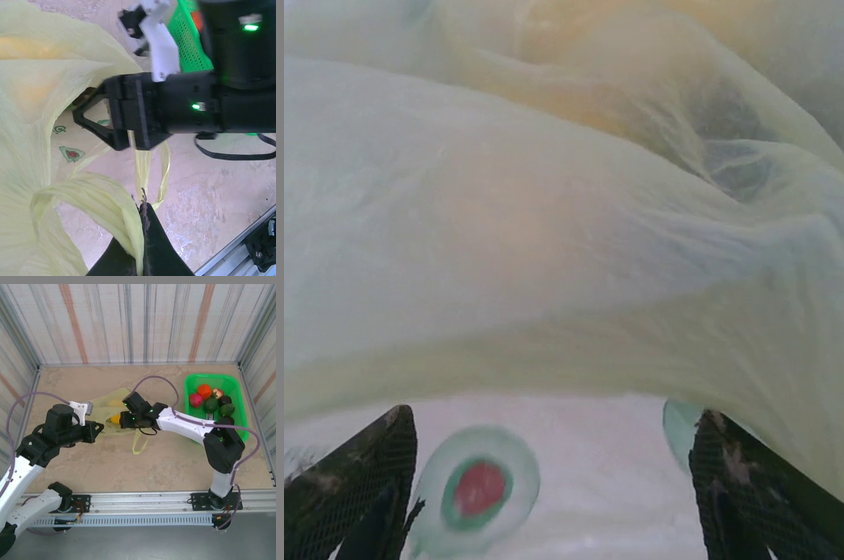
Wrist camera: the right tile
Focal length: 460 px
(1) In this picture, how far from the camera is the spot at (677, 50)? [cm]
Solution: 18.5 cm
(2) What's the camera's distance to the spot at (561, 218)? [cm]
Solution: 19.2 cm
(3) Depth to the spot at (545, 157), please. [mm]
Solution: 196 mm
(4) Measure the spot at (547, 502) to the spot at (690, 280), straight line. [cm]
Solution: 11.3 cm
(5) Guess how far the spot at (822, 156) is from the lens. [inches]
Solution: 6.6 in
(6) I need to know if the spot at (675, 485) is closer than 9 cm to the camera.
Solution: no
